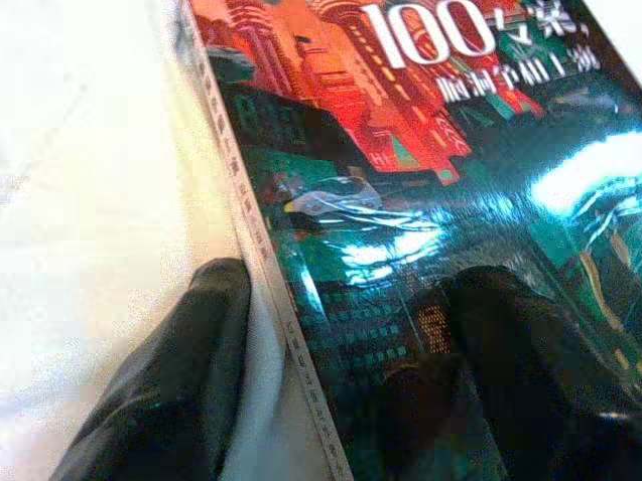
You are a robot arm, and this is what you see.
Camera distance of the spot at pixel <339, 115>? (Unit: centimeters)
10.1 cm

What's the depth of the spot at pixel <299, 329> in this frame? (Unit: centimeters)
8.4 cm

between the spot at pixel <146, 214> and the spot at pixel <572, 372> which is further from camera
the spot at pixel <146, 214>

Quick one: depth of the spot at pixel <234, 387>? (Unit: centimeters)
8.2 cm

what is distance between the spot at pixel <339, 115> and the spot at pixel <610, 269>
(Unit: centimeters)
8.3 cm

